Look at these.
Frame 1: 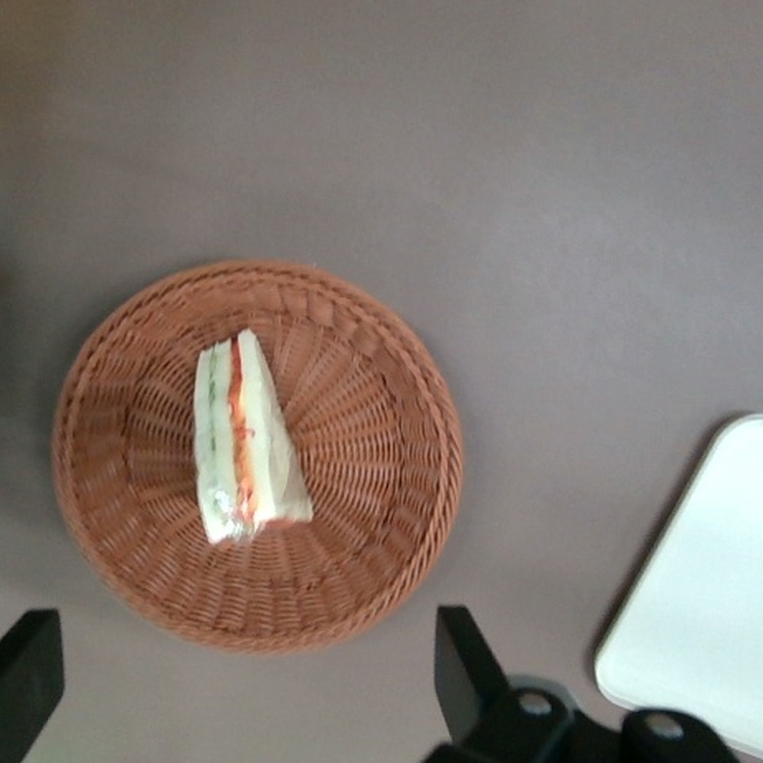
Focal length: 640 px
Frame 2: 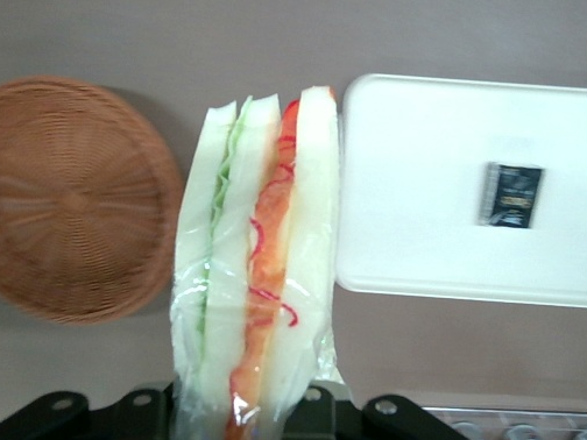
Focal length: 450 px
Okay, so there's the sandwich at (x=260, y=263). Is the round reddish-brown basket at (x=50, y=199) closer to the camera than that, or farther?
farther
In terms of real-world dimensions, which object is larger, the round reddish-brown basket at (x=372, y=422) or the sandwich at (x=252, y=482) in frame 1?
the round reddish-brown basket
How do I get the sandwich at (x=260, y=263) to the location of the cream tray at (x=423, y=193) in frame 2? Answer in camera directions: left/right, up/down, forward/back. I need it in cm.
right 15.2 centimeters, up 3.6 centimeters and forward 41.3 centimeters
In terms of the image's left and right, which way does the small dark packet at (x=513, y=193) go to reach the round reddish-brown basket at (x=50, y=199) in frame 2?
left
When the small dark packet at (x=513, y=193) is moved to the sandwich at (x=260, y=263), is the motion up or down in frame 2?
down
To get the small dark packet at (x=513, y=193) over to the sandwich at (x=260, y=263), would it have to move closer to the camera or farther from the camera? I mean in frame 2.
closer
